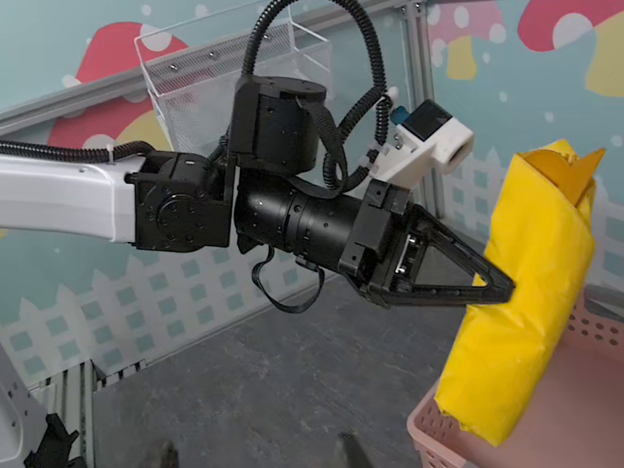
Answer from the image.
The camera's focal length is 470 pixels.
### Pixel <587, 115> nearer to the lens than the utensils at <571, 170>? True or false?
false

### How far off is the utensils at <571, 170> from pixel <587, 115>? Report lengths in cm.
38.8 centimetres

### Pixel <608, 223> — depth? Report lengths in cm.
70.6 centimetres

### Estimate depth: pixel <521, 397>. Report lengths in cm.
31.3 centimetres

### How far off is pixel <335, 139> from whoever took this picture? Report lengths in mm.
356 millimetres

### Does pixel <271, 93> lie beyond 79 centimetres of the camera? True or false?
false

